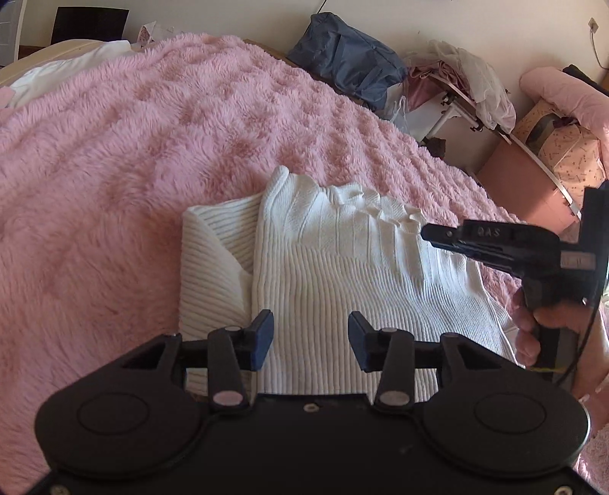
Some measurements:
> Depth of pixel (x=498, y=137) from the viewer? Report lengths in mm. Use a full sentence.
The depth of pixel (x=498, y=137) is 1359 mm.
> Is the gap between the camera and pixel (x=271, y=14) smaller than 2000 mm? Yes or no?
Yes.
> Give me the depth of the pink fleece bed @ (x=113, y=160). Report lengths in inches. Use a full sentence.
The range from the camera to the pink fleece bed @ (x=113, y=160) is 7.4 in.
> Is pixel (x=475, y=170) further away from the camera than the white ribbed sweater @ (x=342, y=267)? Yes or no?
Yes.
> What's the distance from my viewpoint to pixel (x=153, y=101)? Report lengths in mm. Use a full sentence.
From the lens, pixel (x=153, y=101) is about 255 mm away.
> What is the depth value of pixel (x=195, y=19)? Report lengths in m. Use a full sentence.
The estimated depth of pixel (x=195, y=19) from the camera is 1.046 m.
